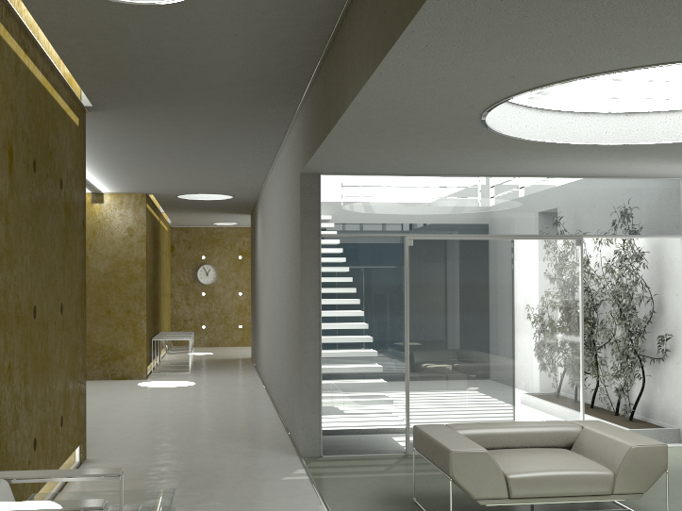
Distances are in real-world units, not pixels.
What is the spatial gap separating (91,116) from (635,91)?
5.04 m

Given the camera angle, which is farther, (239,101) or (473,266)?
(473,266)

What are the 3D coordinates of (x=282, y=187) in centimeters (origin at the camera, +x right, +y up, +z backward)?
(-71, 82, -1008)

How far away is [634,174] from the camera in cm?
831

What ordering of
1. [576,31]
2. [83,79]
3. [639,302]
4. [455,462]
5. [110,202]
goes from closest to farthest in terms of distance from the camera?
[576,31]
[455,462]
[83,79]
[639,302]
[110,202]

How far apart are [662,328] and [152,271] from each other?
10122 mm

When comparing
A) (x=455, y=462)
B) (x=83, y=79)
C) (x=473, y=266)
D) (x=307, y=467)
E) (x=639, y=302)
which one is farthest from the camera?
(x=639, y=302)

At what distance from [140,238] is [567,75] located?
1139 cm

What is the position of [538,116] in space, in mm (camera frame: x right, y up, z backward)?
(1464, 1033, -6285)

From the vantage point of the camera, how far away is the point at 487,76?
4.39 metres

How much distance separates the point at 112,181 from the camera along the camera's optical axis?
43.1ft

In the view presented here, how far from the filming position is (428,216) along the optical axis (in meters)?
8.17

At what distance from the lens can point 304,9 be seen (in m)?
5.13

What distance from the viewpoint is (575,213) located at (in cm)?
839

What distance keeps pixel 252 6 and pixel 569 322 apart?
4.79 m

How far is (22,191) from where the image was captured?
5307 mm

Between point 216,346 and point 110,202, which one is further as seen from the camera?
point 216,346

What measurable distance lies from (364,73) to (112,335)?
1113 cm

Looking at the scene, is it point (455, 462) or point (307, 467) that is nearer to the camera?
point (455, 462)

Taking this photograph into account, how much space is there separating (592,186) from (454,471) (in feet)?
13.7

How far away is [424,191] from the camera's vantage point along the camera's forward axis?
8.17m

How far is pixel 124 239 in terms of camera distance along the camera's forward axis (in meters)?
14.7

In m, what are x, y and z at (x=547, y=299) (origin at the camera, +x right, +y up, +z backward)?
(2.03, -0.43, -8.27)
